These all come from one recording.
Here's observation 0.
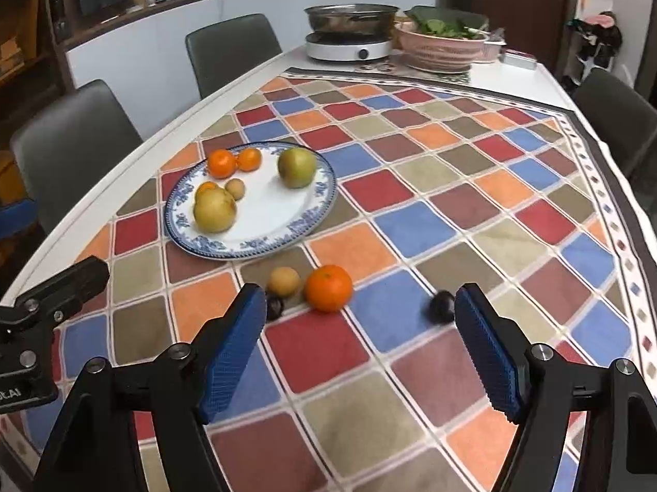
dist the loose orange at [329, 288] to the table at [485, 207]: 8.7 inches
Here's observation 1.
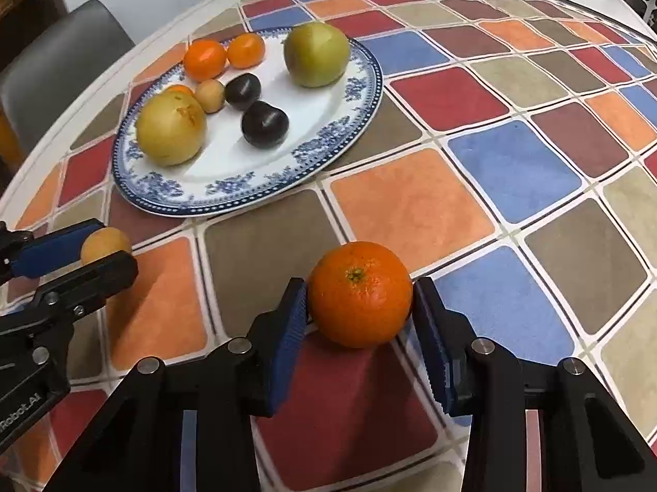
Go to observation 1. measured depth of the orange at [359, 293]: 4.0 inches
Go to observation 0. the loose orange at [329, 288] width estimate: 1.5 inches
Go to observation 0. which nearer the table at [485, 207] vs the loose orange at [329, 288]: the loose orange
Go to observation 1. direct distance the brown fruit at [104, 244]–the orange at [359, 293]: 4.5 inches
